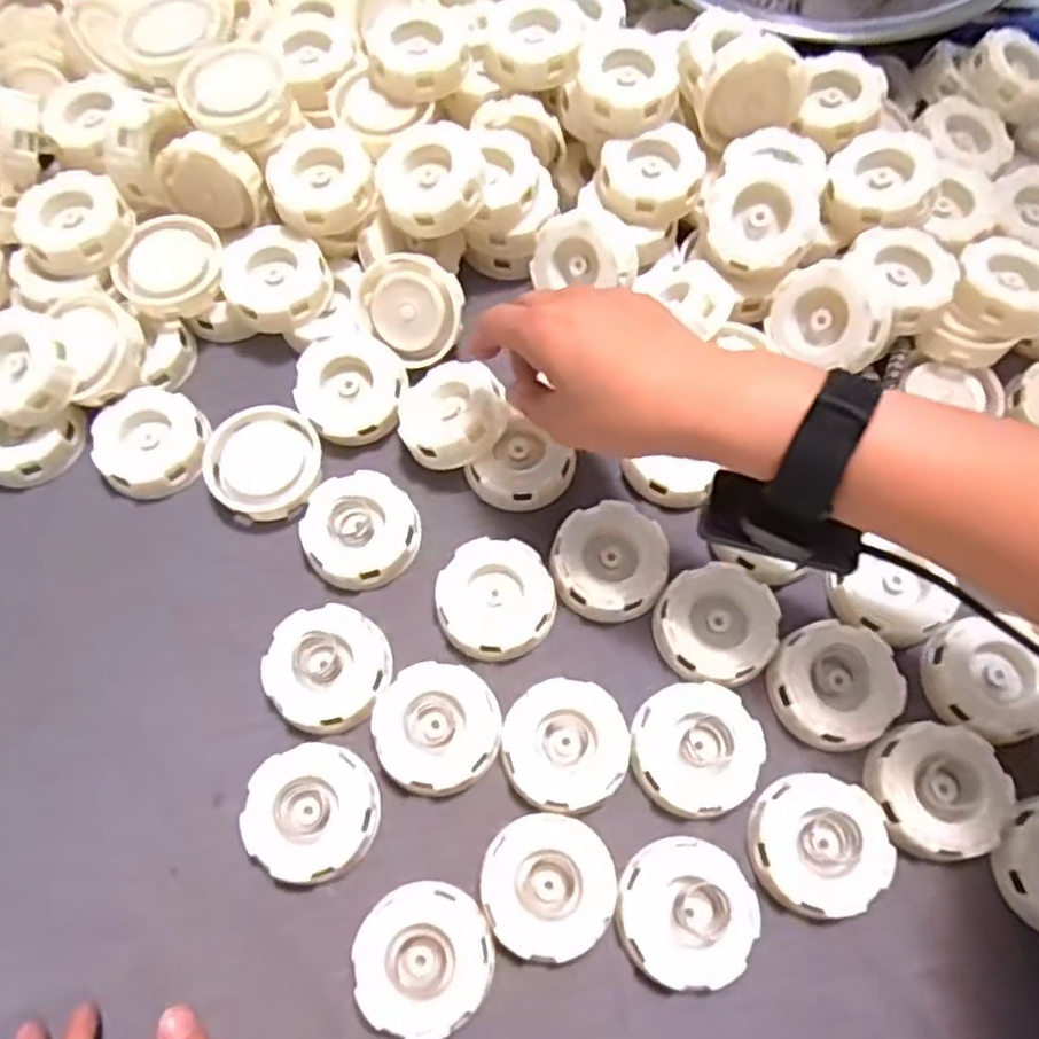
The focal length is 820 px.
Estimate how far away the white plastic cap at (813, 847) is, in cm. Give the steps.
Opposite edges: (747, 848), (895, 848)
True span ≈ 7.0 cm
Span in the image = 895 - 747 = 148 px
Depth = focal length × true span / span in the image = 820 × 7.0 / 148 = 38.8 cm
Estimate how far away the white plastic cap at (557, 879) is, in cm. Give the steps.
Opposite edges: (549, 813), (549, 964)
True span ≈ 7.1 cm
Span in the image = 964 - 813 = 151 px
Depth = focal length × true span / span in the image = 820 × 7.1 / 151 = 38.6 cm
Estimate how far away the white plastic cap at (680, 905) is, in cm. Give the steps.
Opposite edges: (688, 836), (688, 992)
True span ≈ 7.1 cm
Span in the image = 992 - 836 = 156 px
Depth = focal length × true span / span in the image = 820 × 7.1 / 156 = 37.3 cm
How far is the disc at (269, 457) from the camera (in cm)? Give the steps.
Opposite edges: (201, 463), (321, 463)
True span ≈ 6.8 cm
Span in the image = 321 - 201 = 120 px
Depth = focal length × true span / span in the image = 820 × 6.8 / 120 = 46.5 cm
